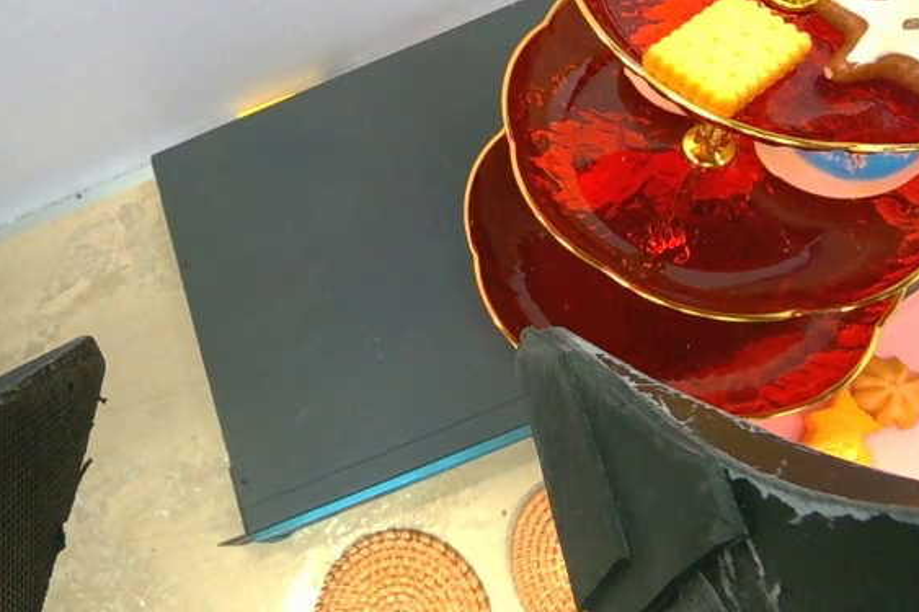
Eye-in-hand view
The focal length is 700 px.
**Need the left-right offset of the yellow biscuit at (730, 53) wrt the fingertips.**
12.4 centimeters right

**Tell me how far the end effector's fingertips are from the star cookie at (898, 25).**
Roughly 20.7 centimeters

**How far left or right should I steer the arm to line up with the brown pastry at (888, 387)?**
31.7 centimeters right

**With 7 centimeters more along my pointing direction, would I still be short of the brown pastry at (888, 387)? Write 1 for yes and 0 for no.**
1

